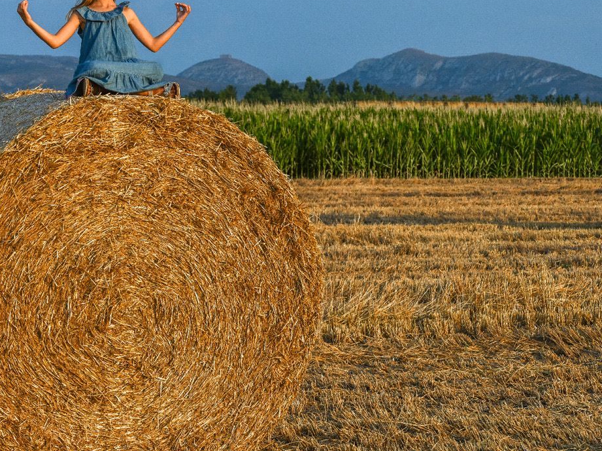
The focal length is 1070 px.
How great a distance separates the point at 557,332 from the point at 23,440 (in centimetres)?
406

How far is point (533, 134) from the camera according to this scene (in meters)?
23.0

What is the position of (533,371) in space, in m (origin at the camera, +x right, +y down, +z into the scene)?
(1.44, 0.91, 6.62)

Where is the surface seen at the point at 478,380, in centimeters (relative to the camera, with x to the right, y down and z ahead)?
(108, 94, 646)

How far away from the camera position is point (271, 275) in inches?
209

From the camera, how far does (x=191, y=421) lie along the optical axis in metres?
5.21

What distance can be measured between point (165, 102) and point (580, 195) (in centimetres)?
1397

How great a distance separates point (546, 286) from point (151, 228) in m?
4.55

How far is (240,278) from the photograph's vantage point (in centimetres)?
526

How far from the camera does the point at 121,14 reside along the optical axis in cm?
578

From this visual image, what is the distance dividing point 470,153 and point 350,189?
4.78m

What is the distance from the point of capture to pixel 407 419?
5634 mm

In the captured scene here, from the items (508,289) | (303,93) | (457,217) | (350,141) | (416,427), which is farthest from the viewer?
(303,93)

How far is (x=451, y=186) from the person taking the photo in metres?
19.5

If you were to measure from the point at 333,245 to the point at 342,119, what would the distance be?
11.7 meters

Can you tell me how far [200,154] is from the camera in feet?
16.8

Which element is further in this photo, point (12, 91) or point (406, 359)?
point (406, 359)

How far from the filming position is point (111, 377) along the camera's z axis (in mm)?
5032

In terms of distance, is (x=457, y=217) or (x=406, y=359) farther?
(x=457, y=217)

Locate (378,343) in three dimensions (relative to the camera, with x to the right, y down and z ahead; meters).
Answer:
(0.54, 0.82, 7.39)

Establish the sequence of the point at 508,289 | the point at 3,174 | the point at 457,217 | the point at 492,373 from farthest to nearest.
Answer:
the point at 457,217 → the point at 508,289 → the point at 492,373 → the point at 3,174

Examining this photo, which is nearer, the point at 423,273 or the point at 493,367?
the point at 493,367

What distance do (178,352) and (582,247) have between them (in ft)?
23.6
